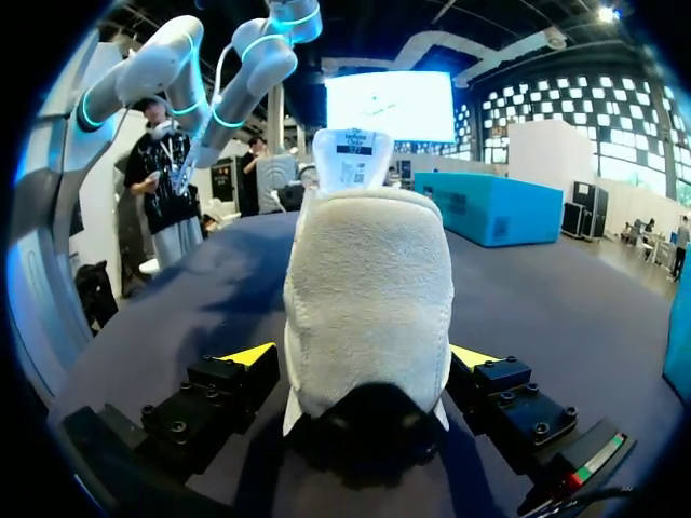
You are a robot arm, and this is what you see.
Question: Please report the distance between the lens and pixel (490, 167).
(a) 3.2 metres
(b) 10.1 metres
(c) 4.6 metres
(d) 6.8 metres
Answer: (c)

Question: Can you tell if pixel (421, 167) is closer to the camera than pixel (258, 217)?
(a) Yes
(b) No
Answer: (b)

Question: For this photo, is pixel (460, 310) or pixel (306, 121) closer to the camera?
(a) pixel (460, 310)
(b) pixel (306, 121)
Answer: (a)

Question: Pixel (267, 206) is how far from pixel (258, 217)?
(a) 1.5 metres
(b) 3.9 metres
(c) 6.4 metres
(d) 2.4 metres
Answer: (d)

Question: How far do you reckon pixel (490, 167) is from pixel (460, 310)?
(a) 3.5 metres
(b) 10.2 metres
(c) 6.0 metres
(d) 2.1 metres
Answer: (c)

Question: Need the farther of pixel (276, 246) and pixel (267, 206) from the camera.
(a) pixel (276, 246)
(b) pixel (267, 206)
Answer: (b)

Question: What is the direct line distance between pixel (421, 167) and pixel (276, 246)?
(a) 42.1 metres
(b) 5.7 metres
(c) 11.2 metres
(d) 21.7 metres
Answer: (b)

